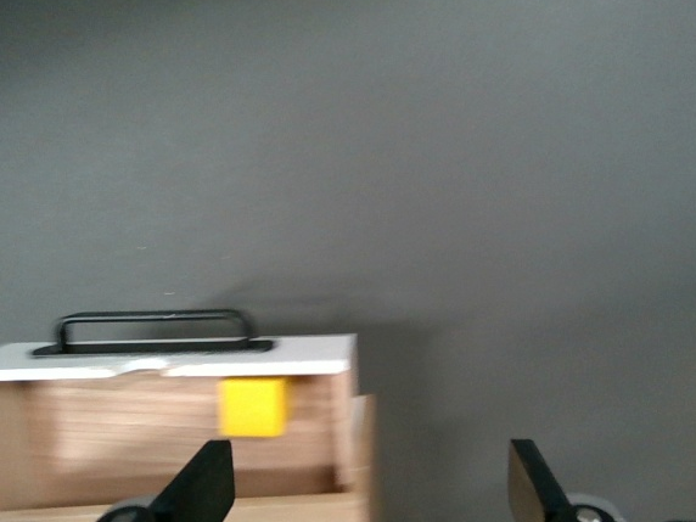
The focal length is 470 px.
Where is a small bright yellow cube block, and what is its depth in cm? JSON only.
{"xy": [252, 403], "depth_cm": 39.7}
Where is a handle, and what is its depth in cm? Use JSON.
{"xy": [241, 342], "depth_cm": 41.0}
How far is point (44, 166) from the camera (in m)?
0.51
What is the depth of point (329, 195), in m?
0.53
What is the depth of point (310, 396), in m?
0.44
